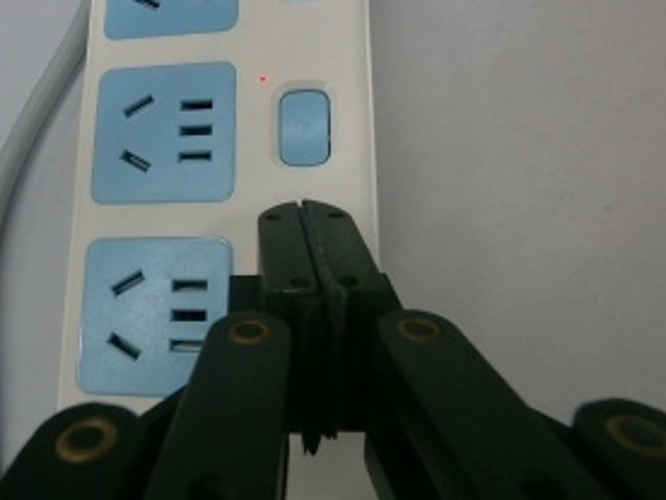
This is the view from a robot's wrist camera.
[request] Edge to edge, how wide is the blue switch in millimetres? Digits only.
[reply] 12
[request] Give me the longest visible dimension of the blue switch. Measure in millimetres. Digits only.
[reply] 18
